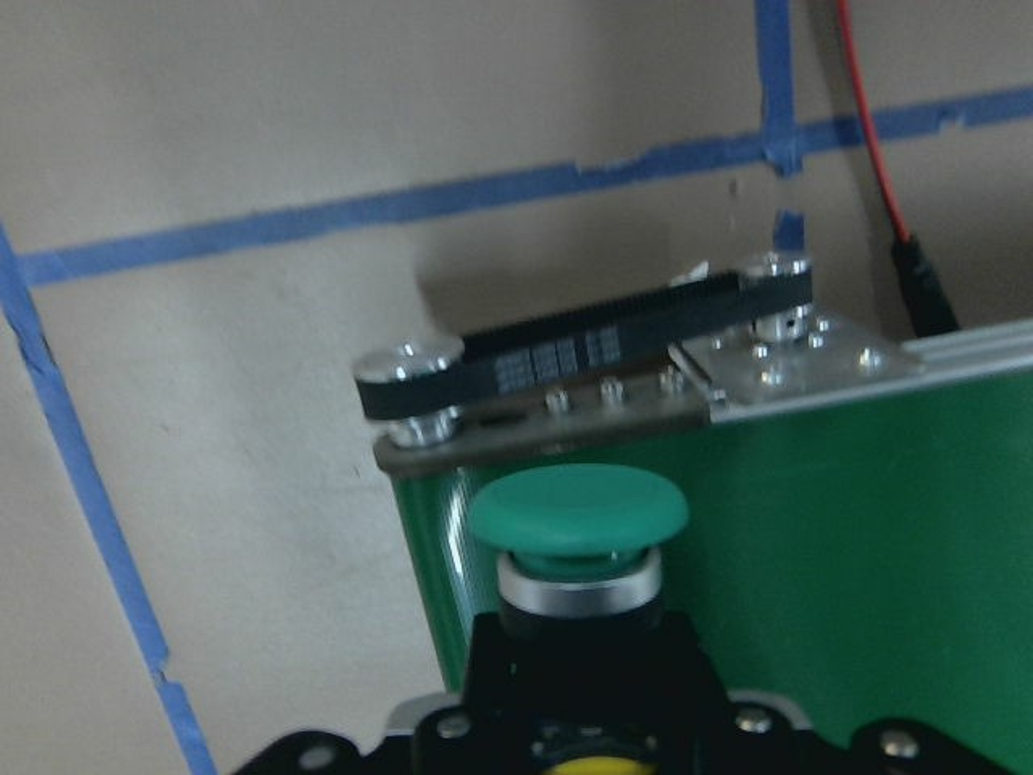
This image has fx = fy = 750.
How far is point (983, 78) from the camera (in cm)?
22.4
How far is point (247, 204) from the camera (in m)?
0.224
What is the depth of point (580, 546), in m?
0.136
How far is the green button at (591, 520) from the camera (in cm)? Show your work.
Real size: about 4.2 cm
Endpoints: (470, 520), (686, 520)
Apparent size = 686 - 470 = 216 px
Depth = focal length * real size / apparent size = 750 * 4.2 / 216 = 14.6 cm
